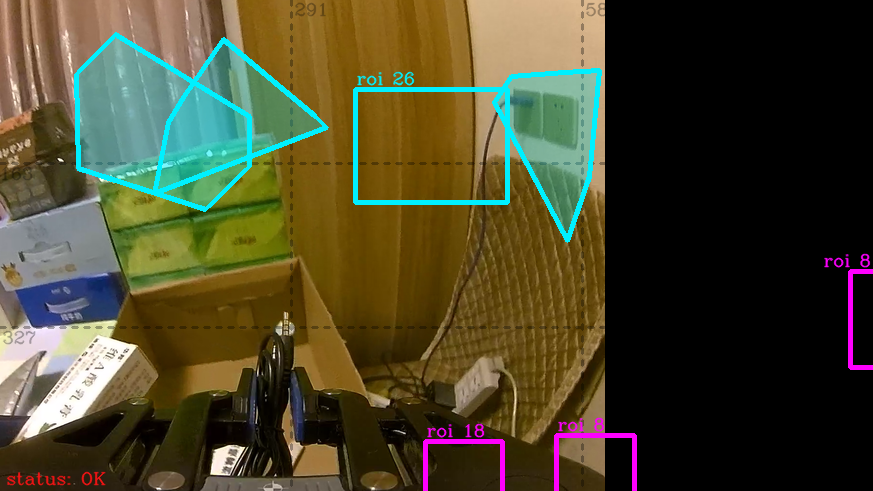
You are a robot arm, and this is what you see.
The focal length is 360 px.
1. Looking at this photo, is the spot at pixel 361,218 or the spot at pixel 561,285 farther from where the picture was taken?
The spot at pixel 361,218.
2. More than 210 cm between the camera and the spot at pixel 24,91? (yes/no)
No.
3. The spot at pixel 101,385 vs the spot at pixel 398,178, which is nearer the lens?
The spot at pixel 101,385.
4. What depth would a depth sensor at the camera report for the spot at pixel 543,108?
About 52.4 cm.
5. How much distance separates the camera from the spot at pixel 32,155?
About 43.1 cm.
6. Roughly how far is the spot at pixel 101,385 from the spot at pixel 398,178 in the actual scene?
About 72.5 cm.
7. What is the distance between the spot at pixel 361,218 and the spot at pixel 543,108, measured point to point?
About 45.8 cm.
